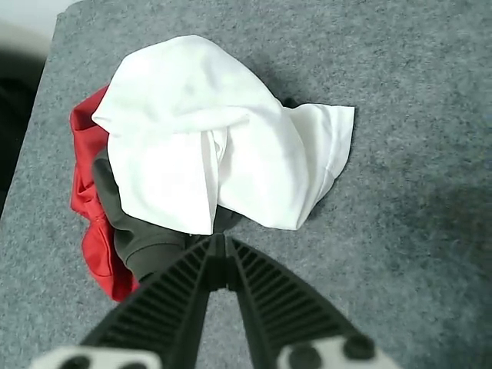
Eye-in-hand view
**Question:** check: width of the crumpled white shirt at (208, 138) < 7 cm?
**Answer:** No.

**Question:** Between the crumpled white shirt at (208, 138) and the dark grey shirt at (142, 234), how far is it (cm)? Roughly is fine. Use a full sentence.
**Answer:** Going straight from the dark grey shirt at (142, 234) to the crumpled white shirt at (208, 138) covers 9 cm.

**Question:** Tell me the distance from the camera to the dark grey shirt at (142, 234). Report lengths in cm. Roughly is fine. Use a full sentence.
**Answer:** The distance from the camera to the dark grey shirt at (142, 234) is 26 cm.

